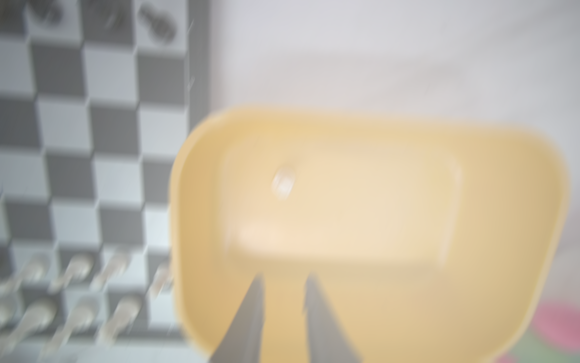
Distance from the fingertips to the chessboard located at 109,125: 16.2 centimeters.
